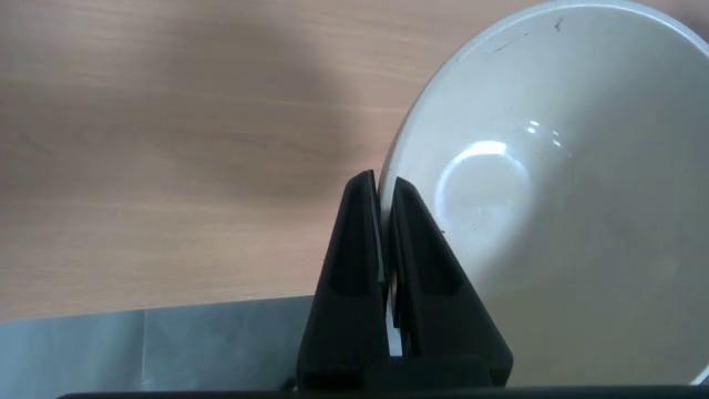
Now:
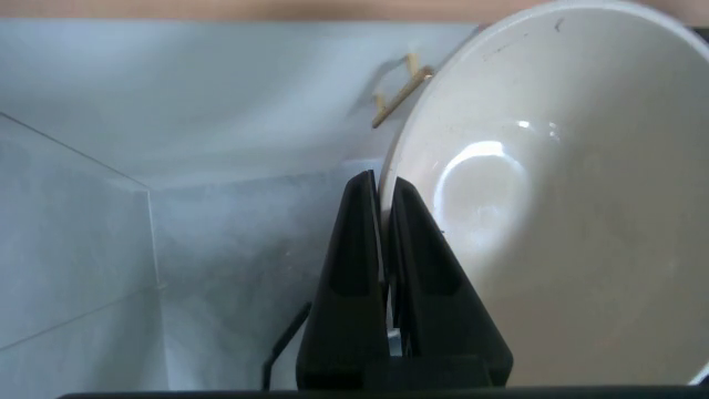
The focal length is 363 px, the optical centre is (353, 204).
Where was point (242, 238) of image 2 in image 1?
[231, 334]
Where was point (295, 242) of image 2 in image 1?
[282, 339]
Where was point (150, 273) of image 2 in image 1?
[135, 367]
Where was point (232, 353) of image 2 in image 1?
out of view
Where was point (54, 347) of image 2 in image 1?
out of view
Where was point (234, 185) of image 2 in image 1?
hidden
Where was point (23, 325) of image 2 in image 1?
out of view
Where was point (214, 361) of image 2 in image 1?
out of view
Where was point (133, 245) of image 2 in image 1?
[125, 343]
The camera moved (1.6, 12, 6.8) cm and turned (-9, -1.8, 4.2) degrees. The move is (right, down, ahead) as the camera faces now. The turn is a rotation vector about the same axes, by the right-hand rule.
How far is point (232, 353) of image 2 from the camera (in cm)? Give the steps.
Same point in image 1: out of view, so can't triangulate
Depth by eye ≈ 93.0 cm
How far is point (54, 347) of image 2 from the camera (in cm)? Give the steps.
Same point in image 1: out of view, so can't triangulate
Depth by eye ≈ 46.7 cm
